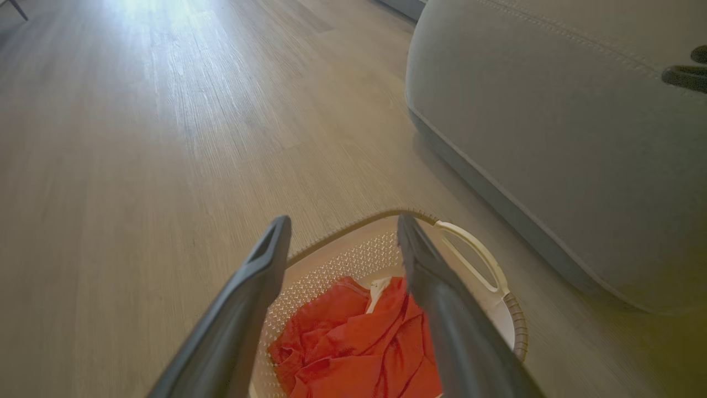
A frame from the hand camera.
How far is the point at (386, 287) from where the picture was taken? Around 15.4 in
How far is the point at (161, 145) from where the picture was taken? Around 27.4 in
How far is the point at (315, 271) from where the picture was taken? Around 14.6 in
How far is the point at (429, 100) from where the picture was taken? Around 19.8 in
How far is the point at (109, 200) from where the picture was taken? Around 23.4 in
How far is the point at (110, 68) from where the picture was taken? Around 38.7 in
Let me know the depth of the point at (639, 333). Around 15.6 in
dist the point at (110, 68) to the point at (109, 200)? Around 28.4 in
